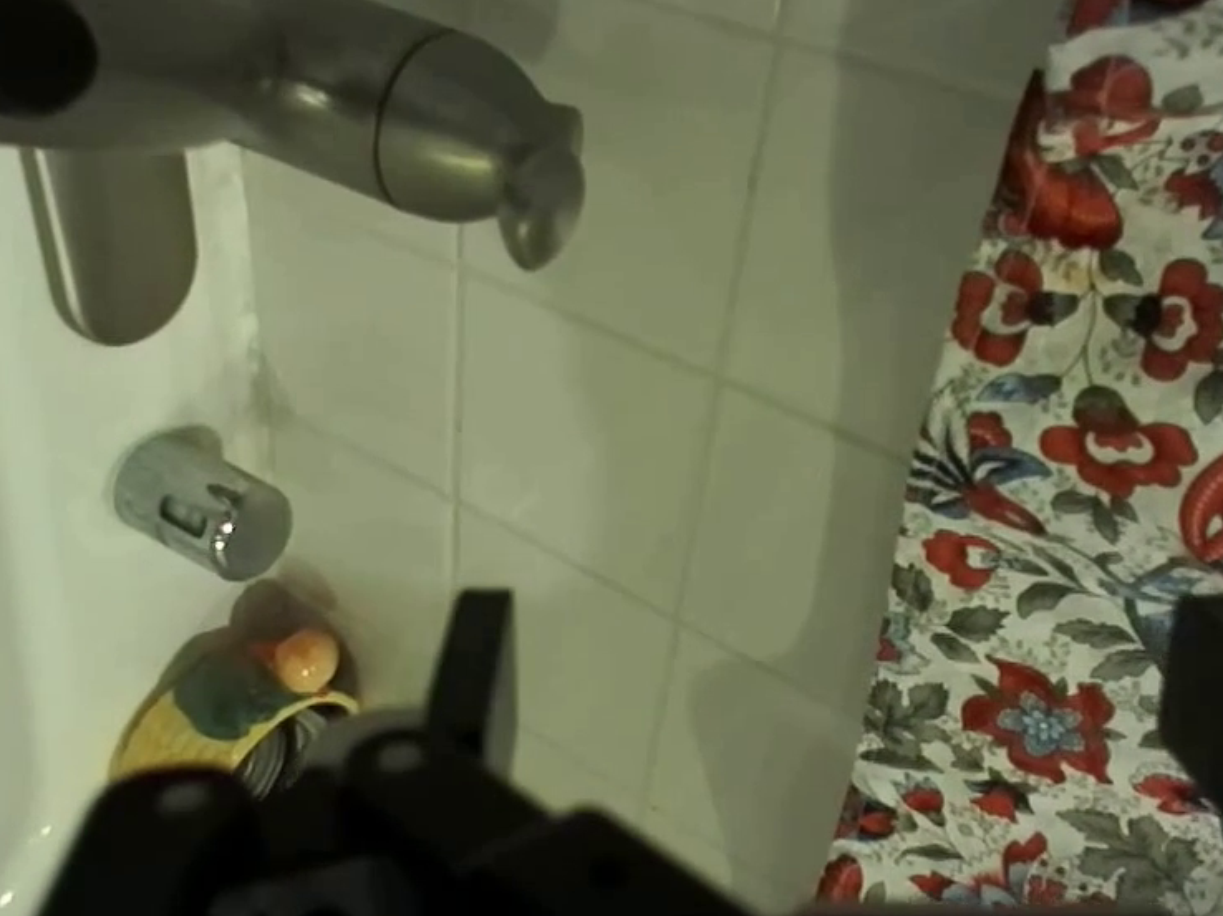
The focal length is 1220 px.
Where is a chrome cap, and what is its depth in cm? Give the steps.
Pixel: (201, 506)
Endpoints: (125, 455), (286, 546)
Size in the image = sqrt((286 - 125)**2 + (546 - 455)**2) = 185 px
Real size ~ 7.6 cm
Depth = focal length * real size / size in the image = 1220 * 7.6 / 185 = 50.1 cm
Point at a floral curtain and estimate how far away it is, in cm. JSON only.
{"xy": [1111, 454], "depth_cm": 25.2}
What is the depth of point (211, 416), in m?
0.530
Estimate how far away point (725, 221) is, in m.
0.372
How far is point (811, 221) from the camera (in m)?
0.355
